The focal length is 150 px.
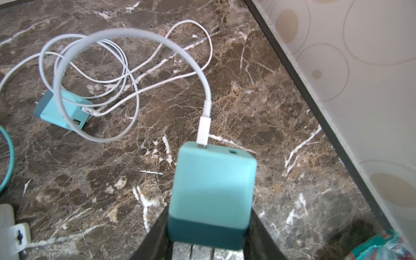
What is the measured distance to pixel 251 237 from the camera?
6.8 cm

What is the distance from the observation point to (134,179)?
0.191 m

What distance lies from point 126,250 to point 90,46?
27.5 centimetres

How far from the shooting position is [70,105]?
0.180m

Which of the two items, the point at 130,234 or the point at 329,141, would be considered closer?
the point at 130,234

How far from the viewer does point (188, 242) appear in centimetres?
7.1

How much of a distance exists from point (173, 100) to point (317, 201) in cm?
25.1

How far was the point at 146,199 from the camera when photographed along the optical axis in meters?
0.188

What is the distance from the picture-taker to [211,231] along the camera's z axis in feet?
0.230

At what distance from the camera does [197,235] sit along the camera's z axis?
0.070m

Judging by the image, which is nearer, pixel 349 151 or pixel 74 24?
pixel 74 24

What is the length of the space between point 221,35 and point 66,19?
0.251m

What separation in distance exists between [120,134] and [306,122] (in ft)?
0.926

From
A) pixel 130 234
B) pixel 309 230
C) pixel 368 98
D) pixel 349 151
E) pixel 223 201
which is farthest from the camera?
pixel 349 151

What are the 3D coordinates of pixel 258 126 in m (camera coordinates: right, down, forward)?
(0.079, -0.002, 0.225)

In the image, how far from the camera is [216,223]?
70 millimetres

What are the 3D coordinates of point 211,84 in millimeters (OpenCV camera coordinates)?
(5, -66, 233)
